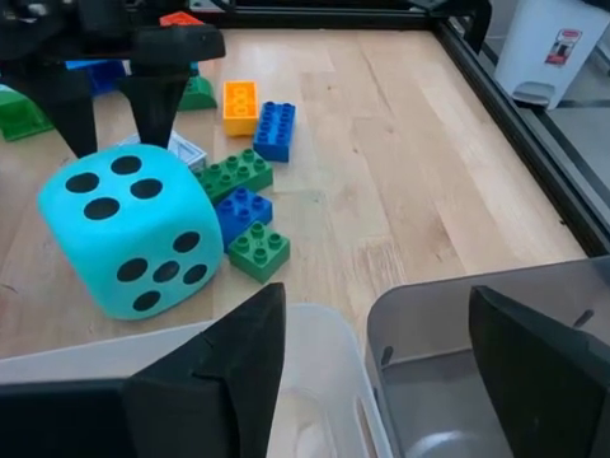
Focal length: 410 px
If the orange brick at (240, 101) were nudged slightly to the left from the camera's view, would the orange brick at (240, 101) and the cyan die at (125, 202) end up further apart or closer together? closer together
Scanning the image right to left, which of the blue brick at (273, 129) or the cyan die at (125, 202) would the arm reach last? the cyan die
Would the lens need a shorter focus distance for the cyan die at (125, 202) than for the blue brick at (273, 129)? yes
